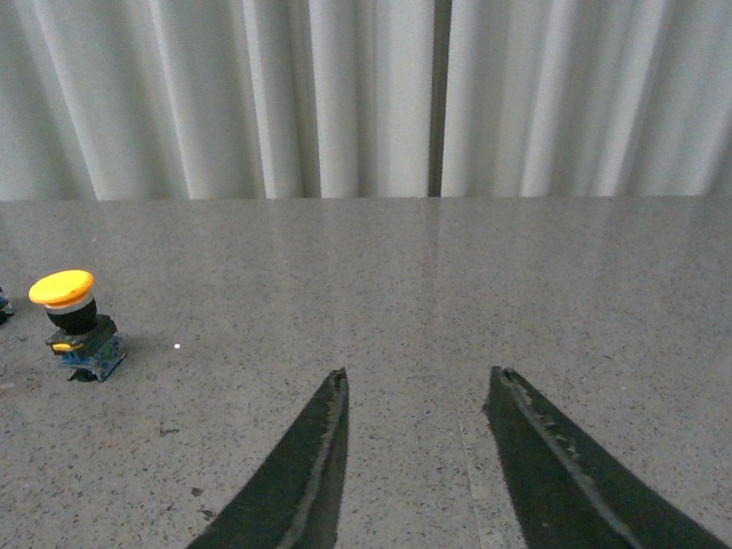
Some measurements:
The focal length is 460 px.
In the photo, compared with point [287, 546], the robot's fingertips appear higher.
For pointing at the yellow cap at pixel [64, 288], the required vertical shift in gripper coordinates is down.
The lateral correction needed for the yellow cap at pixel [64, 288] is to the left.
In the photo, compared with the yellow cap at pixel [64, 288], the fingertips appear lower.
